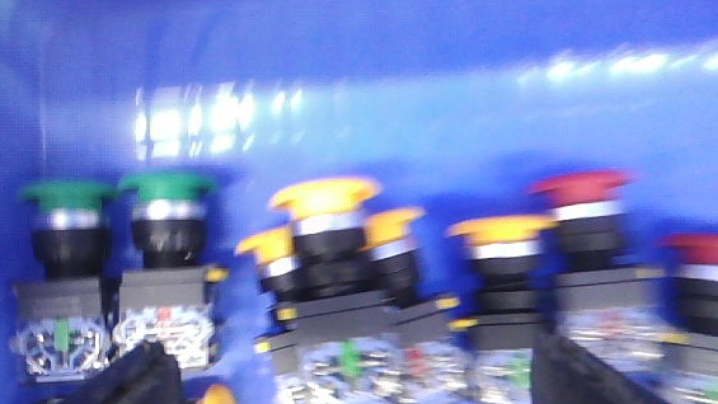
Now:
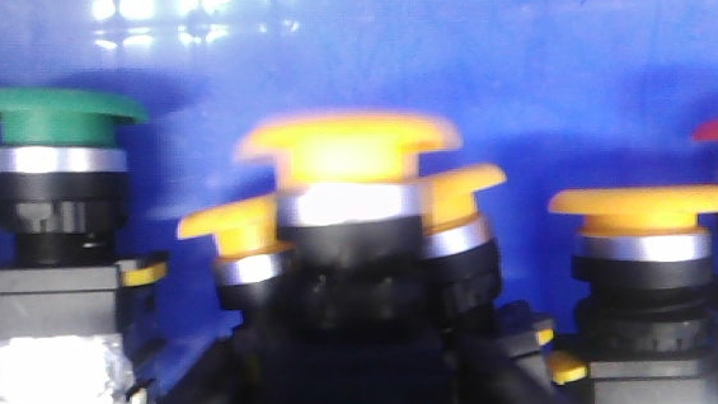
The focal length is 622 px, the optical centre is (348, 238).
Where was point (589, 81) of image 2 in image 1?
[472, 161]
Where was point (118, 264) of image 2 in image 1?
[203, 267]
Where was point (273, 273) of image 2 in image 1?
[292, 268]
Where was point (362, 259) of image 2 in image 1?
[334, 245]
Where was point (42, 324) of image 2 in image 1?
[162, 301]
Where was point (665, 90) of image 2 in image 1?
[516, 165]
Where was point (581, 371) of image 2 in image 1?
[466, 320]
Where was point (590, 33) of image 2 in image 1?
[471, 134]
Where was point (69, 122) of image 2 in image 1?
[179, 190]
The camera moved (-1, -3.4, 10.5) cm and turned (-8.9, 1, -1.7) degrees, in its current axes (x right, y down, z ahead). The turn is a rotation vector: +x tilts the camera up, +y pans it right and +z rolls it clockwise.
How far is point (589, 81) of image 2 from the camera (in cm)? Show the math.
In image 1: (472, 161)
Lens distortion: small
With the camera's turn undone = (472, 161) rotated by (8.9, -1, 1.7) degrees = (468, 64)
Parallax in x = 468 - 589 = -121 px
Pixels from centre = 468 - 348 = 120 px
Depth = (focal length * move right - pixels from centre * move ahead) / parallax = (622 * (-1) - 120 * 10.5) / (-121) = (-622 - 1260) / (-121) = -1882 / (-121) = 15.6 cm
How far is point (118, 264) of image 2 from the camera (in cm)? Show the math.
In image 1: (203, 267)
Lens distortion: small
With the camera's turn undone = (203, 267) rotated by (8.9, -1, 1.7) degrees = (191, 165)
Parallax in y = 165 - 264 = -99 px
Pixels from centre = 165 - 238 = -73 px
Depth = (focal length * move down - pixels from centre * move ahead) / parallax = (622 * (-3.4) - (-73) * 10.5) / (-99) = (-2114.8 - (-766.5)) / (-99) = -1348.3 / (-99) = 13.6 cm
